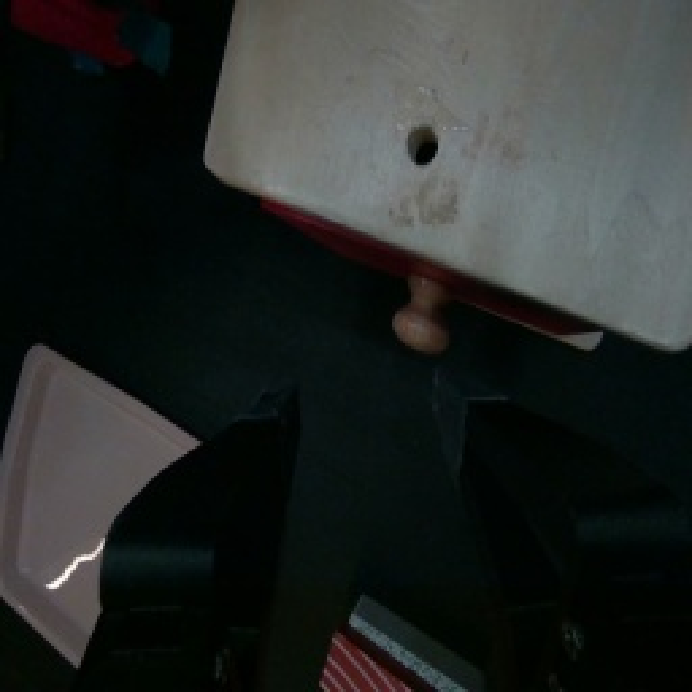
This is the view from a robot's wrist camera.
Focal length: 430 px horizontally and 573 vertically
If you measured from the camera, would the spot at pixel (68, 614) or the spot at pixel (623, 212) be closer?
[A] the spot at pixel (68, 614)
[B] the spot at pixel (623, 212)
B

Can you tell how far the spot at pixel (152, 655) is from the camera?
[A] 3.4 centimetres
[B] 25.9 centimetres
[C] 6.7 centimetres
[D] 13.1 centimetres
C

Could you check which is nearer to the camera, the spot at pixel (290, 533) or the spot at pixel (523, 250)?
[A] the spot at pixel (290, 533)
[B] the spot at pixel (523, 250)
B

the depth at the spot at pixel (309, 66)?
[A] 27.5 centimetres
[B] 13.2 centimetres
B

